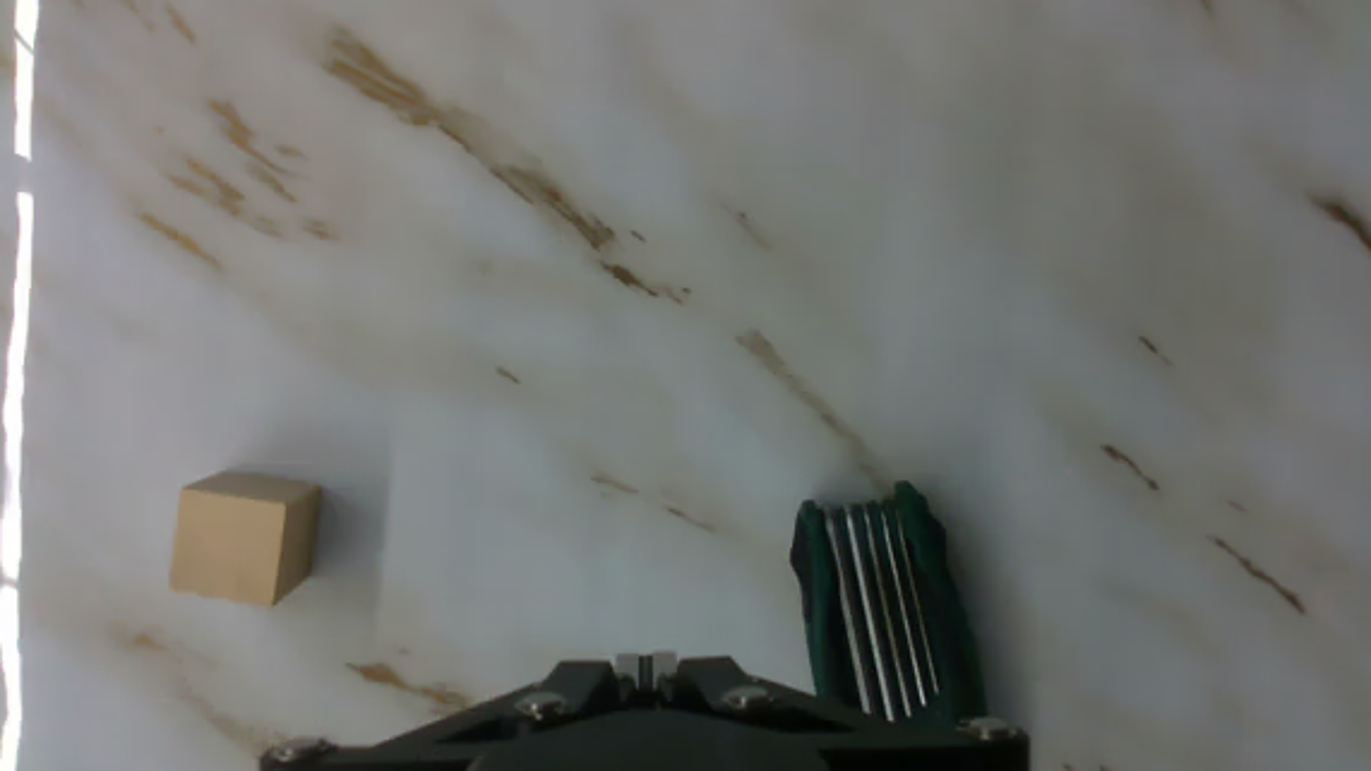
How far should the jaws open to grab the small block?
About 3.8 centimeters across.
Checking: how far is the small block from my camera right now?
It's 30.5 centimeters away.
